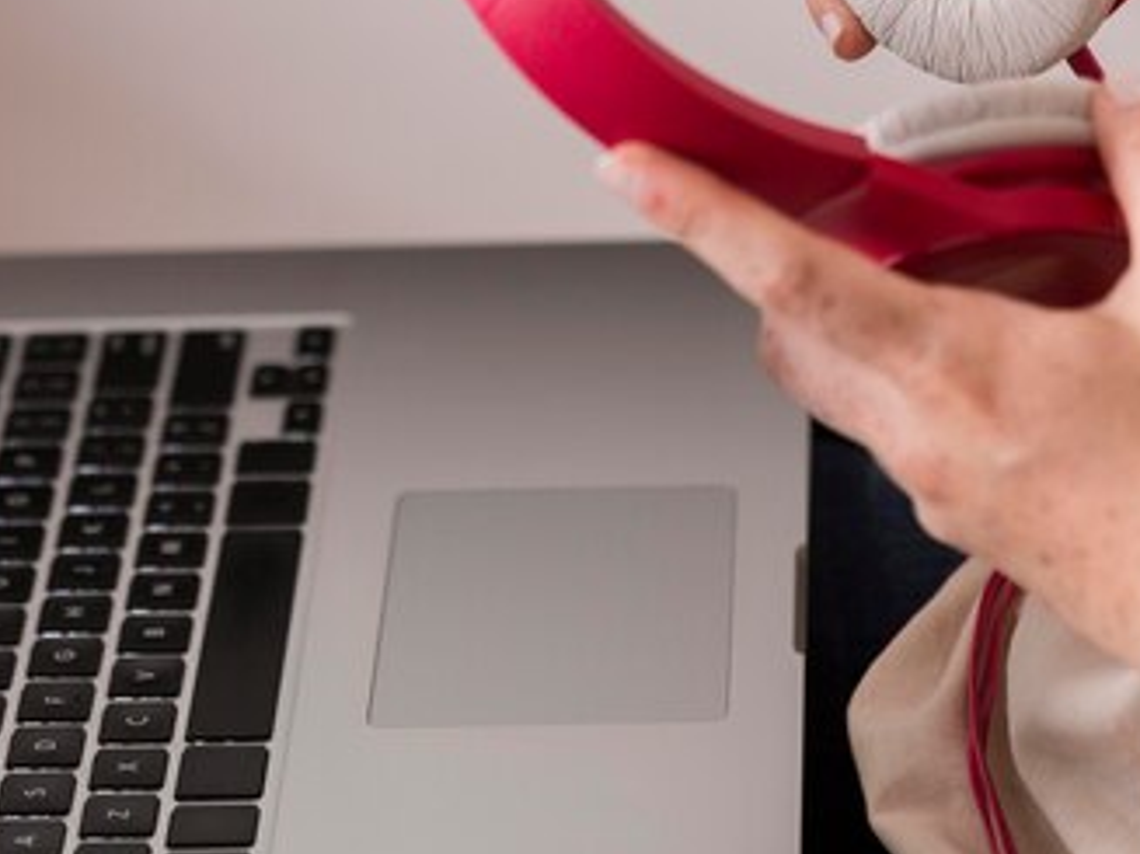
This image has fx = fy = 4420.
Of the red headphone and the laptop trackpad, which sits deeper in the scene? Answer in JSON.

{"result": "laptop trackpad"}

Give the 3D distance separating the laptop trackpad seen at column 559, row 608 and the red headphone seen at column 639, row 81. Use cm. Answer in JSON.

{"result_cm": 23.9}

